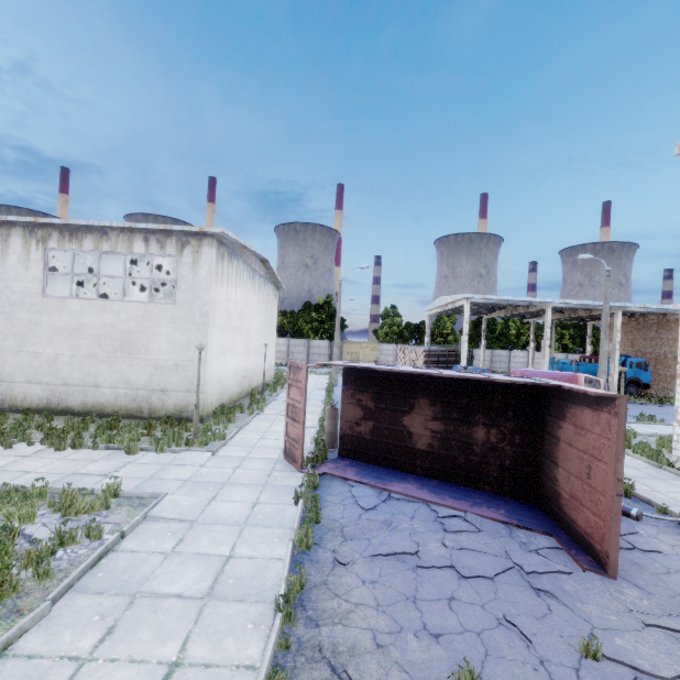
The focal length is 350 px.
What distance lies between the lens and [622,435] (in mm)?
5854

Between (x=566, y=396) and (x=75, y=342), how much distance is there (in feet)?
57.4

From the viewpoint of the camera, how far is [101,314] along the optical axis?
1474 centimetres

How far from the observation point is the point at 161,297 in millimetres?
49761

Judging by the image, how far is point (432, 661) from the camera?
4173 millimetres

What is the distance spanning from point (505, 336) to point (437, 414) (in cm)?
5330

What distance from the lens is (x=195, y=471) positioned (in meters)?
9.59

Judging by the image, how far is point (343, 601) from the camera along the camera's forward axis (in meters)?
5.11

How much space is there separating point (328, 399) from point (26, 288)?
14830 millimetres

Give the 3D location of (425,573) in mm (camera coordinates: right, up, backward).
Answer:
(1414, -3889, -5830)

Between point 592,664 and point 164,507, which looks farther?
point 164,507

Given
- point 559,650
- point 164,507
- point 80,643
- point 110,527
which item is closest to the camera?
point 80,643

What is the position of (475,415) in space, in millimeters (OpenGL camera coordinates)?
(3532, -1967, -9164)

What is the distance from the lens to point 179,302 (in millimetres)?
14768

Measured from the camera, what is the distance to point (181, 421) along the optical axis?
14.0 m

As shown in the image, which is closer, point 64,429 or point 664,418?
point 64,429

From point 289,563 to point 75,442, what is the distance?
8832 mm

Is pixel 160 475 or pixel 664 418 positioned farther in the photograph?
pixel 664 418

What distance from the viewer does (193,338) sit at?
1477 cm

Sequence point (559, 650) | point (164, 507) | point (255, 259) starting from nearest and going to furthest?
point (559, 650) → point (164, 507) → point (255, 259)

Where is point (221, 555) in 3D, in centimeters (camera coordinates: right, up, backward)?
(-201, -365, -594)

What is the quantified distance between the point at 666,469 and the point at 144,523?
15.8 meters

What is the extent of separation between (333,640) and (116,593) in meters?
3.18
